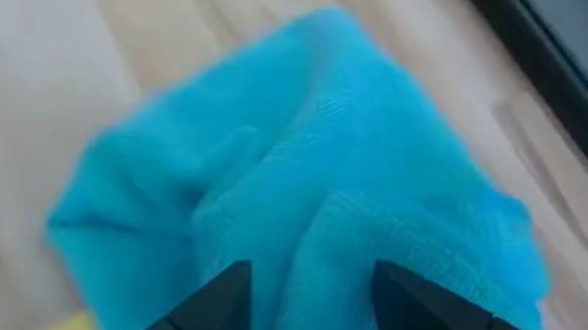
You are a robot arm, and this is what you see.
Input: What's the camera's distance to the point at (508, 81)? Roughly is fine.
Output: About 282 mm.
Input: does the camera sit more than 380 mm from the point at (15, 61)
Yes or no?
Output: No.
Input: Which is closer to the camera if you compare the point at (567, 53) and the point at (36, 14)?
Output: The point at (36, 14).
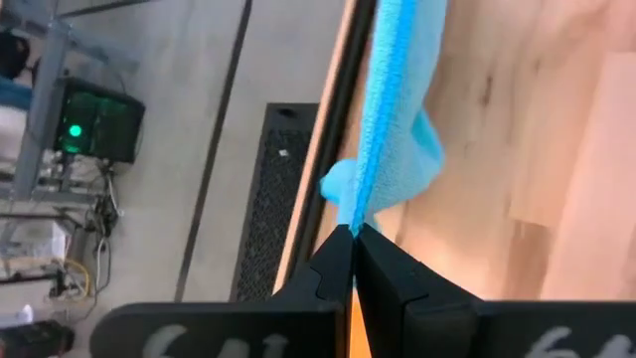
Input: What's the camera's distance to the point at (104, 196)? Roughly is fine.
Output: About 2511 mm.
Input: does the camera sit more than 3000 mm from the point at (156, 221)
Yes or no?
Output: No.
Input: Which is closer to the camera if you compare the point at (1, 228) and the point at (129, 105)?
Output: The point at (129, 105).
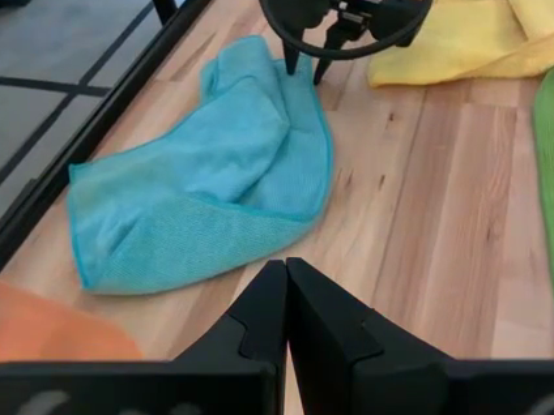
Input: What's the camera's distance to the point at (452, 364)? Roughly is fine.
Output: About 37 mm.
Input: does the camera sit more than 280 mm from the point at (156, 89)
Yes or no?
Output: Yes.
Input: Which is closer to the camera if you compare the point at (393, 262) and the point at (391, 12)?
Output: The point at (393, 262).
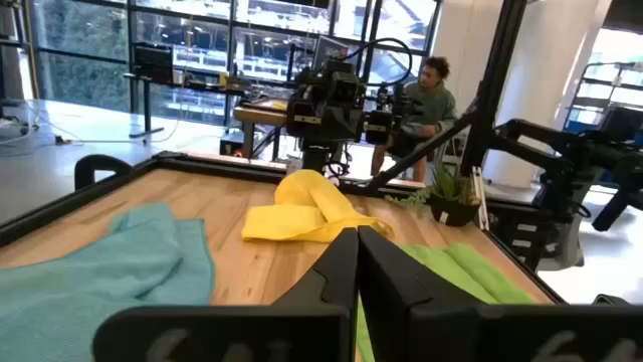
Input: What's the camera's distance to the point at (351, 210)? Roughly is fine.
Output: About 633 mm.
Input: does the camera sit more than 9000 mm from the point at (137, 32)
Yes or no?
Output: No.
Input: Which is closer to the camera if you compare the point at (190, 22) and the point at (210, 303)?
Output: The point at (210, 303).
